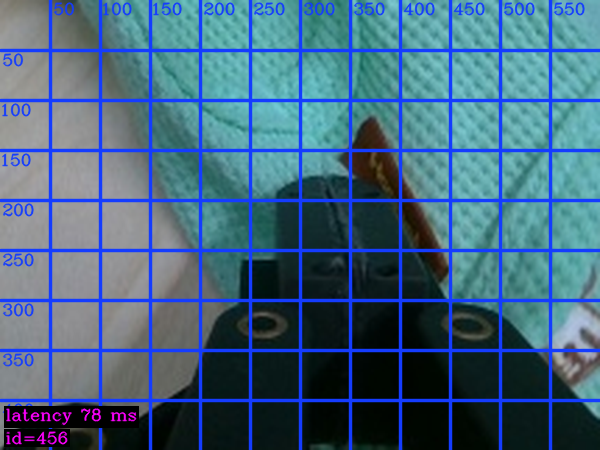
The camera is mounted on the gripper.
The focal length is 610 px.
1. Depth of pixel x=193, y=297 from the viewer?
11.1 centimeters.
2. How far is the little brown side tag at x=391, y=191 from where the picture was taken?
9.6 centimeters.
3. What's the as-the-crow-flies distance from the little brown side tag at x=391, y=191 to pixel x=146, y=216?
4.7 centimeters.
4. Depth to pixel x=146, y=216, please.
11.4 centimeters.
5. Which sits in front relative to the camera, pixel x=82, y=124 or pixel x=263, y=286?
Pixel x=263, y=286.
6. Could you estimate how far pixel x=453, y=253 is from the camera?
9.4 centimeters.
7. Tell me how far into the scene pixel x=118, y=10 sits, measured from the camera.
9.5 centimeters.
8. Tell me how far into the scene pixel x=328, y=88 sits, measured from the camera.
10.3 centimeters.
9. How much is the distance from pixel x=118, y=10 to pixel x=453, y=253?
6.6 centimeters.
